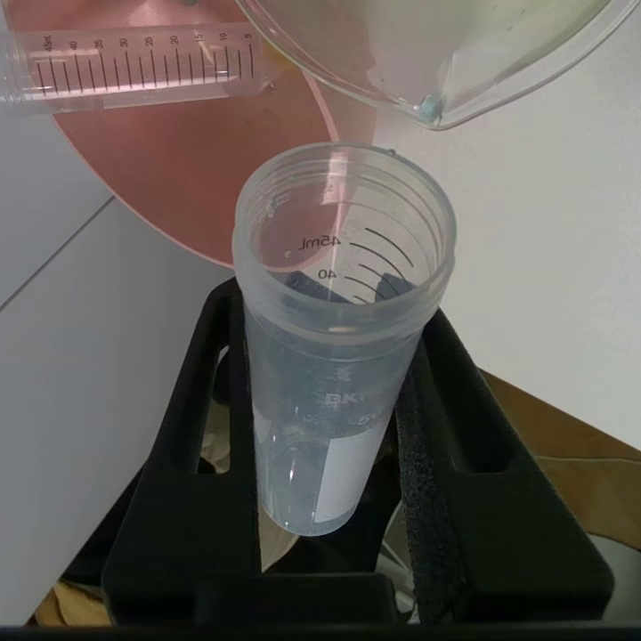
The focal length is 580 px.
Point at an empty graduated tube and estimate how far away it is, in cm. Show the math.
Pixel: (134, 70)
Edges: (1, 74), (277, 61)
Size in the image = sqrt((277 - 1)**2 + (74 - 61)**2) = 276 px
True size ~ 10.7 cm
Depth = focal length * true size / size in the image = 580 * 10.7 / 276 = 22.5 cm
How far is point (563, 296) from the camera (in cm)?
27.1
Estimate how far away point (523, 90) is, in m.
0.093
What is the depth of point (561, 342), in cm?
29.5
